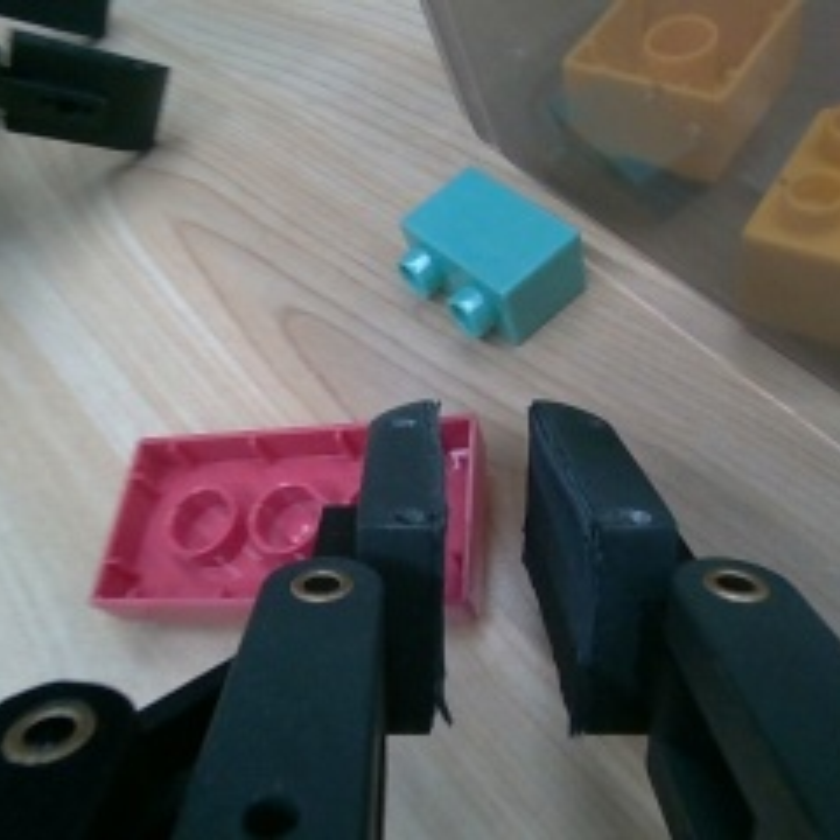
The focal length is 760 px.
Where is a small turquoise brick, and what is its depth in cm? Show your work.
Position in the image: (491, 253)
Endpoints: (427, 204), (554, 310)
Size in pixels = √((554 − 427)² + (310 − 204)²) = 165 px
Real size ≈ 3.3 cm
Distance from the camera = focal length × real size ÷ size in pixels = 760 × 3.3 ÷ 165 = 15.2 cm
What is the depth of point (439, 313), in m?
0.155
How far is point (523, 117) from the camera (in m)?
0.149
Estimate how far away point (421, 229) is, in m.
0.148
